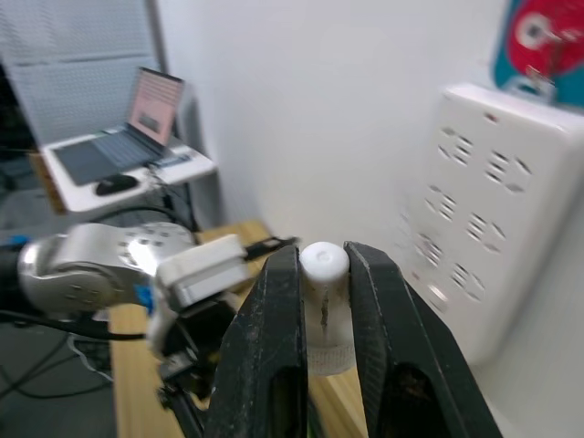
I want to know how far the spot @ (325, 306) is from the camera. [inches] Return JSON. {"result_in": 3.9}
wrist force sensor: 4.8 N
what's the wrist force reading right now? 4.8 N
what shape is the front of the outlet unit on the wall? It's roughly rectangular with rounded corners.
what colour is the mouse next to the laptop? The mouse is black.
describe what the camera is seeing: Dark gripper fingers hold a small clear container with a white top near a multi-socket outlet on a white wall, with another robot arm and a laptop on a small table in the background.
